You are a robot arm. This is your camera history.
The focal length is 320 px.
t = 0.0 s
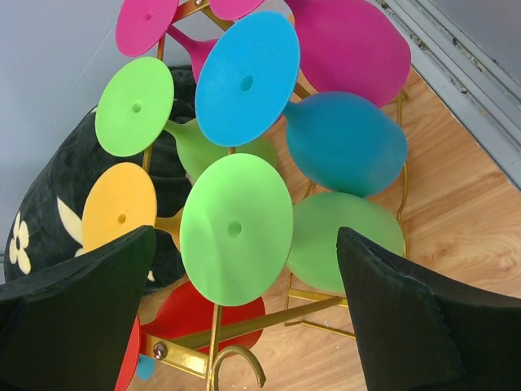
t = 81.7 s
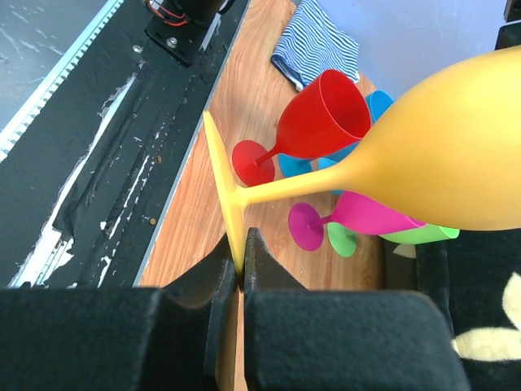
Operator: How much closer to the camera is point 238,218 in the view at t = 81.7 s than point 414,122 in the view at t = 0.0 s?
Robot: 0.328 m.
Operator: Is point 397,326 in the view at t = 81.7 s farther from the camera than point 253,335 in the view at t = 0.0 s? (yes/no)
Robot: No.
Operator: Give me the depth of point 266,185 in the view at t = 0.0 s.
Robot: 0.149 m.
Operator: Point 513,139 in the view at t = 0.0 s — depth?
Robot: 0.387 m.
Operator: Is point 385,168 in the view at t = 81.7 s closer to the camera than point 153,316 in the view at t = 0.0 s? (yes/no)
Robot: Yes.
